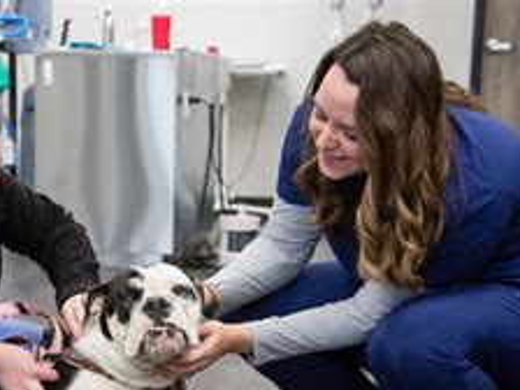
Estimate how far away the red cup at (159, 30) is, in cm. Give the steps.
Edge pixels: (161, 13), (161, 51)
Physical size ≈ 14.7 cm
Apparent size = 51 - 13 = 38 px
Focal length ≈ 1270 px
Depth = focal length × physical size / apparent size = 1270 × 14.7 / 38 = 491.3 cm
